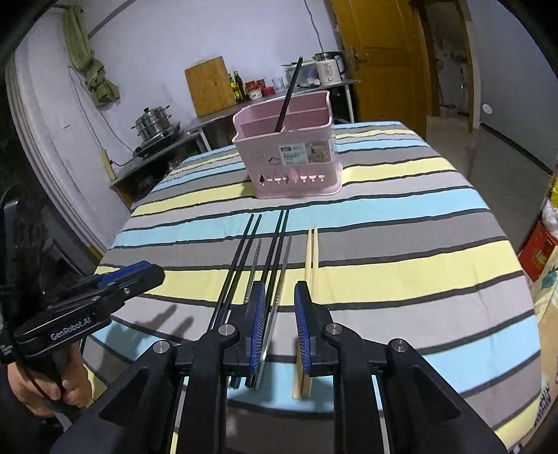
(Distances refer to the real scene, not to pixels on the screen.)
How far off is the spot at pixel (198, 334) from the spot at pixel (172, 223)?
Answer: approx. 9.7 inches
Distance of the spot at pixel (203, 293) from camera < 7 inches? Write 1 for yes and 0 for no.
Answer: 0
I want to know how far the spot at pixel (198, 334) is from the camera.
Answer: approx. 8.1 inches
